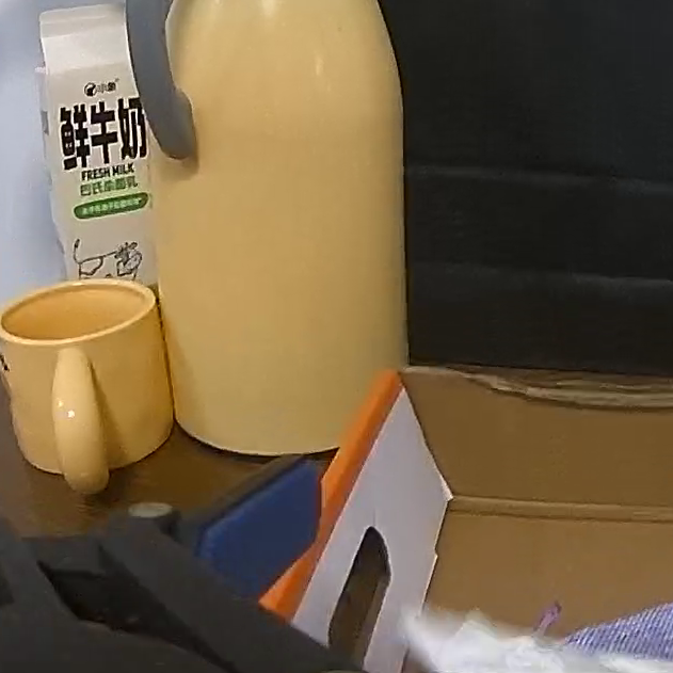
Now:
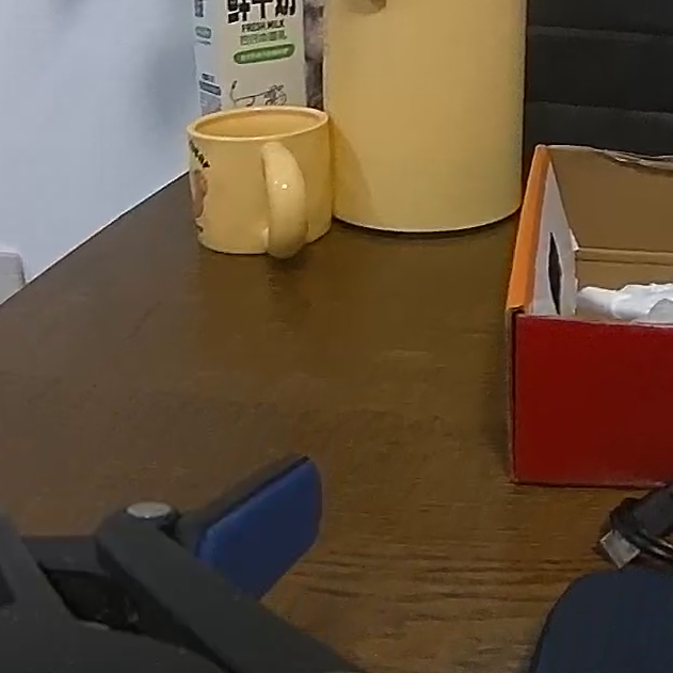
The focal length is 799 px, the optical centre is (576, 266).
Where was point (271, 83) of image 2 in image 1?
[122, 241]
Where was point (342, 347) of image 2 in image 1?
hidden
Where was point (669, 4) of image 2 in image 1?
[604, 137]
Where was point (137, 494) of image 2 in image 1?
out of view
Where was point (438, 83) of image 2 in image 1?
[272, 271]
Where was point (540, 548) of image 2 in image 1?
out of view
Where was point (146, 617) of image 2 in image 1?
on the gripper
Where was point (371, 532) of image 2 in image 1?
out of view
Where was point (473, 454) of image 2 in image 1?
out of view
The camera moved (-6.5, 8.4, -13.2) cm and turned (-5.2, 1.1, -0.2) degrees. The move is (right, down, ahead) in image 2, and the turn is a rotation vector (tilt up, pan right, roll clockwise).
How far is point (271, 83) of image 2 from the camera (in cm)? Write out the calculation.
Same point in image 1: (122, 241)
Lens distortion: too large to triangulate
Estimated depth ≈ 57.8 cm
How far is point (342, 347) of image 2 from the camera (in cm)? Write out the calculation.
Same point in image 1: hidden, so can't triangulate
Estimated depth ≈ 38.2 cm
